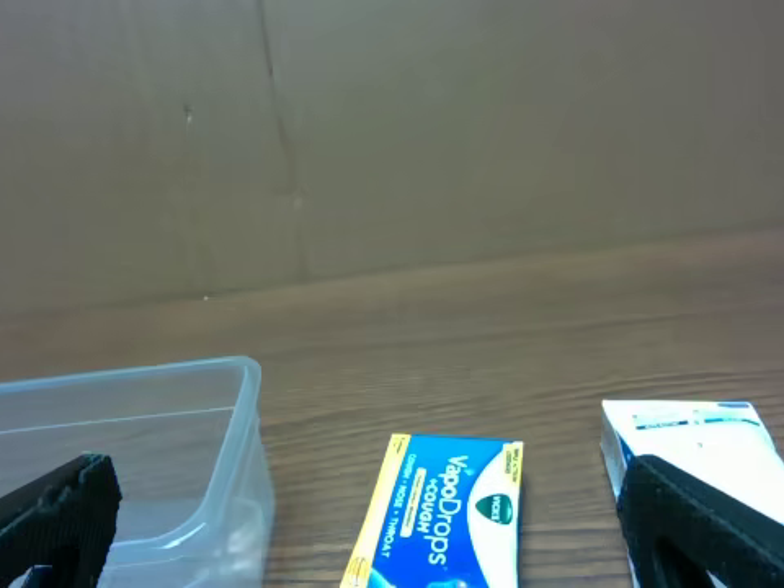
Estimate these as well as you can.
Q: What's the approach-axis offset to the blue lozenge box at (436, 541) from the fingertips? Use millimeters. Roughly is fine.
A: Approximately 112 millimeters
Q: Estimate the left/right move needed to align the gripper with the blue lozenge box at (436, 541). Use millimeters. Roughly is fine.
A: Right by 36 millimeters
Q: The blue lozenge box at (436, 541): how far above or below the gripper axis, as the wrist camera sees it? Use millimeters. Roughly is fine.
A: Down by 146 millimeters
